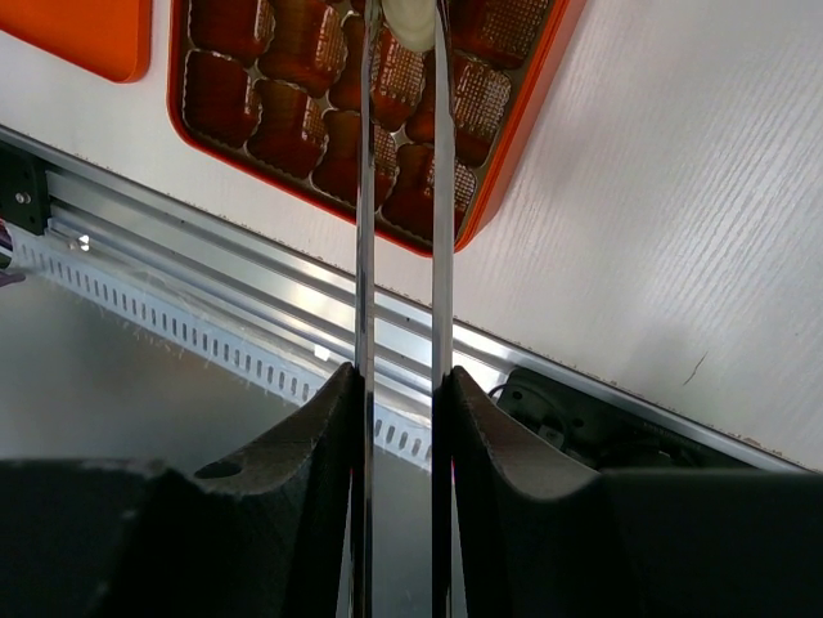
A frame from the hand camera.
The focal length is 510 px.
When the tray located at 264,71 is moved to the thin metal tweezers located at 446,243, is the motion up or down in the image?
down
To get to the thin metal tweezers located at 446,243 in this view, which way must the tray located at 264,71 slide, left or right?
right
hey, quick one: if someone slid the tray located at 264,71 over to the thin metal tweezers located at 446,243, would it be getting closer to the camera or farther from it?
closer
